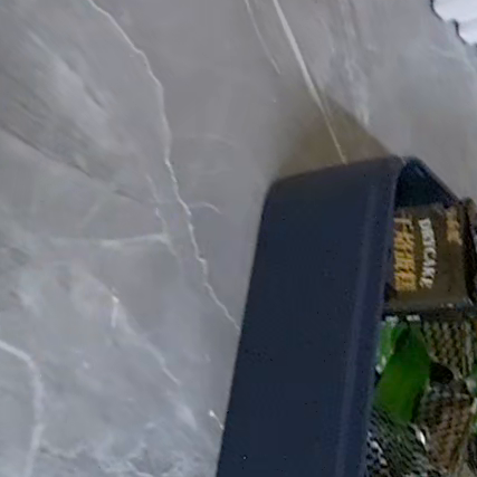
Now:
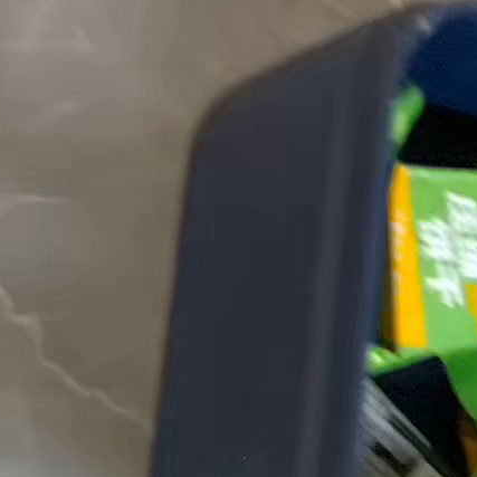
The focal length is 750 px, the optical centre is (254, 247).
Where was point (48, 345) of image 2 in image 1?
[208, 276]
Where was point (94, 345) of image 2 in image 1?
[224, 282]
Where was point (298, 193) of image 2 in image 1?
[343, 220]
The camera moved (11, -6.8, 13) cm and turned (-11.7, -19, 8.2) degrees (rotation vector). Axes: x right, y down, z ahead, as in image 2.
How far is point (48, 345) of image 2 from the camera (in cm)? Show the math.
In image 1: (208, 276)
Lens distortion: small, but non-square pixels can throw off triangulation
Estimated depth ≈ 13.7 cm
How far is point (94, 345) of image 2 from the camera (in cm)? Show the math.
In image 1: (224, 282)
Lens distortion: small, but non-square pixels can throw off triangulation
Estimated depth ≈ 14.1 cm
